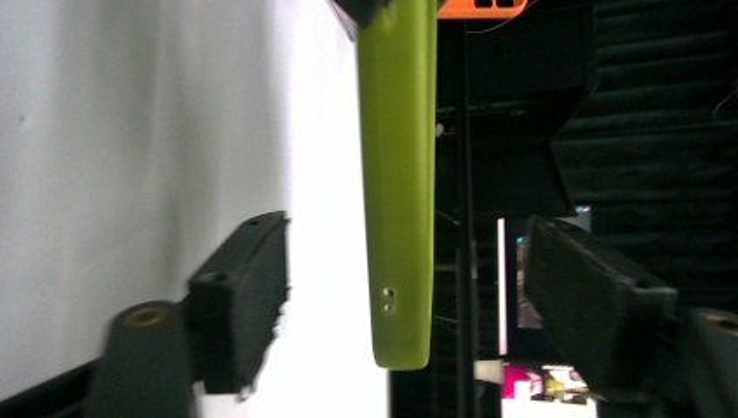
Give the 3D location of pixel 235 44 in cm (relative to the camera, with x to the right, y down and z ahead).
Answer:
(-6.2, -7.8, 17.6)

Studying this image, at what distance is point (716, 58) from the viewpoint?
2353 mm

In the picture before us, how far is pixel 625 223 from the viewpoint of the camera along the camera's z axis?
2522 millimetres

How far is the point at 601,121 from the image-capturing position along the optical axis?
8.200 ft

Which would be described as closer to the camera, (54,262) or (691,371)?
(691,371)

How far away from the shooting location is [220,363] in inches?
2.67

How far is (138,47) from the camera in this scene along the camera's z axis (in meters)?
0.123

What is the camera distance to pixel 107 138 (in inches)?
4.38

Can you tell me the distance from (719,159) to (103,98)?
3.268 metres

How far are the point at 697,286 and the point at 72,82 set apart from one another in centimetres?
331.9

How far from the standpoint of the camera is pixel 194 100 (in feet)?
0.483

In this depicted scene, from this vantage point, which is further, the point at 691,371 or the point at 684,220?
the point at 684,220

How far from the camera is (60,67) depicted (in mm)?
99

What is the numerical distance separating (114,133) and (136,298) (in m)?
0.052

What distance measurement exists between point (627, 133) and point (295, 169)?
2.895 metres

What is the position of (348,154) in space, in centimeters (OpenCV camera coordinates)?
(-1.7, -5.0, 33.5)

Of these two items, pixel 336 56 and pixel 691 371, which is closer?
pixel 691 371

